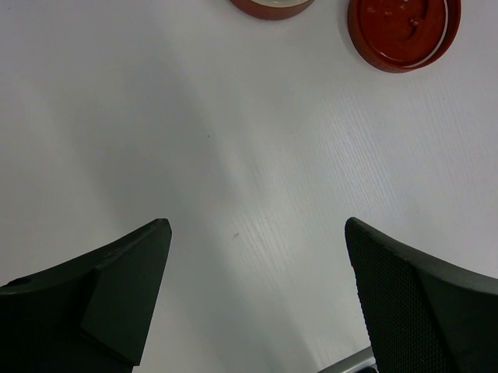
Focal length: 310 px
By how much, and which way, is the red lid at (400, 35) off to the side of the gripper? Right 15.3 centimetres.
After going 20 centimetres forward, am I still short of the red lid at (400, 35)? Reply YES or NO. YES.
